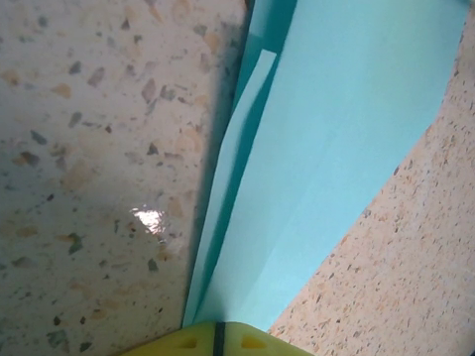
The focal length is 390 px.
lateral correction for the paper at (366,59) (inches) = 1.5 right
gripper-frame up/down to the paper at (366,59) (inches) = 2.4 up
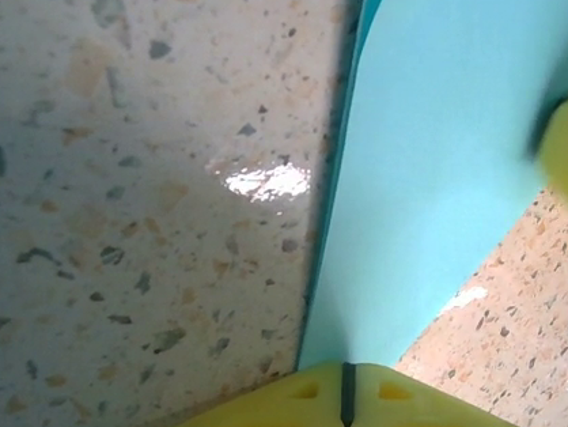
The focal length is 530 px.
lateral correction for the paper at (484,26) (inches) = 0.8 right
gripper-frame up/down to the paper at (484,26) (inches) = 2.3 up
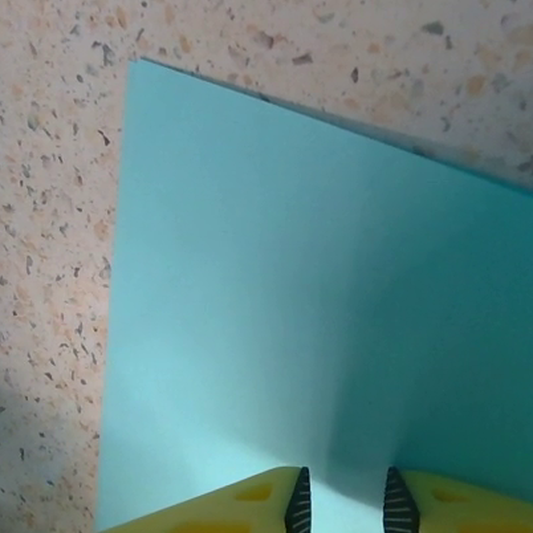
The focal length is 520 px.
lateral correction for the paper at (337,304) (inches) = 0.1 left
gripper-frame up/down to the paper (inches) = 1.3 up
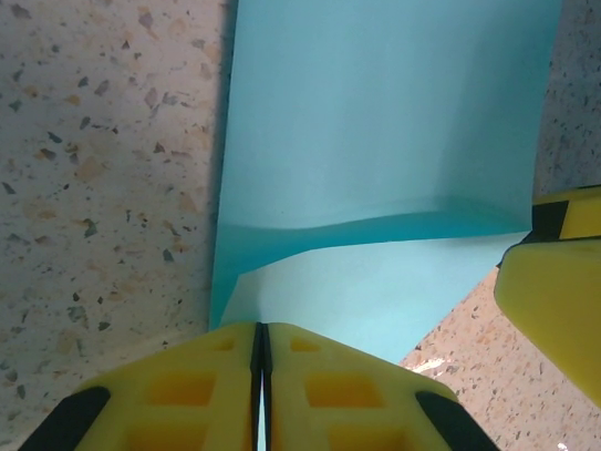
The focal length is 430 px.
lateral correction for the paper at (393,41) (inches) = 1.2 right
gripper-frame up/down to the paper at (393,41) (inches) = 2.2 up
